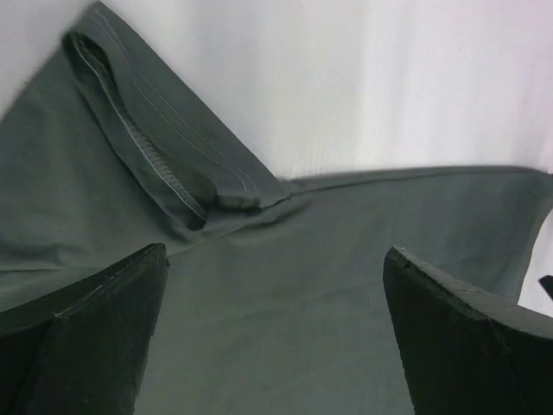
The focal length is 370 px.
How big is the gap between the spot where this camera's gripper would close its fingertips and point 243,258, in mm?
94

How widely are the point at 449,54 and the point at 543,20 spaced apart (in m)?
0.14

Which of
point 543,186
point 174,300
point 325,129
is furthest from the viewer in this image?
point 543,186

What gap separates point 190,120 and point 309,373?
22.1 cm

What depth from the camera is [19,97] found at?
0.520 feet

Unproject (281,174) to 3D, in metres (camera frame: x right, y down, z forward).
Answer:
(0.003, -0.021, 0.241)

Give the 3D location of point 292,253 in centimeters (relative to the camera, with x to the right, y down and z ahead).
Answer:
(1.1, 3.2, 26.2)

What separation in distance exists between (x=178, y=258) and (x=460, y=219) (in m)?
0.28

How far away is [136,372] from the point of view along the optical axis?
4.66 inches

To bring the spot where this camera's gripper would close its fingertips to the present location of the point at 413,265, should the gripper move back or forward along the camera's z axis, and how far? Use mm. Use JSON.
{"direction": "back", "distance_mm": 29}

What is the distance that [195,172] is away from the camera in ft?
0.68

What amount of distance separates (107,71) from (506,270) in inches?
18.29

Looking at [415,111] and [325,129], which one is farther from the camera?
[415,111]

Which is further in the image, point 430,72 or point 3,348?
point 430,72

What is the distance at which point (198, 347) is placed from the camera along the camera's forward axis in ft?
0.79

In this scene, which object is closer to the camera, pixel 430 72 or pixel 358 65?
pixel 358 65

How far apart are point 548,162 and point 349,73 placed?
327 millimetres

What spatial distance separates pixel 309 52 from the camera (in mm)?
230

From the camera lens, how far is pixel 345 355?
1.052 ft

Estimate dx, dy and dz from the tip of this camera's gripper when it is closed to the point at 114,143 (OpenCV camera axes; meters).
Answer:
(-0.078, -0.051, 0.033)

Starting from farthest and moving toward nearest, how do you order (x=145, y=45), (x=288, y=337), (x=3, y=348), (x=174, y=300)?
1. (x=288, y=337)
2. (x=174, y=300)
3. (x=145, y=45)
4. (x=3, y=348)

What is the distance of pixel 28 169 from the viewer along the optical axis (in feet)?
0.55

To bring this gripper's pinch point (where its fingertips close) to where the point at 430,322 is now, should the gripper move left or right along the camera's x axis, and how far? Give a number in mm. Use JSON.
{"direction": "right", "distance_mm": 45}

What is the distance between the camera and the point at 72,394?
0.08m

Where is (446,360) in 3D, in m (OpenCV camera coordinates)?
(0.043, 0.039, 0.094)

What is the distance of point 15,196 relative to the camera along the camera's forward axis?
166 millimetres

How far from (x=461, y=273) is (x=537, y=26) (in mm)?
250
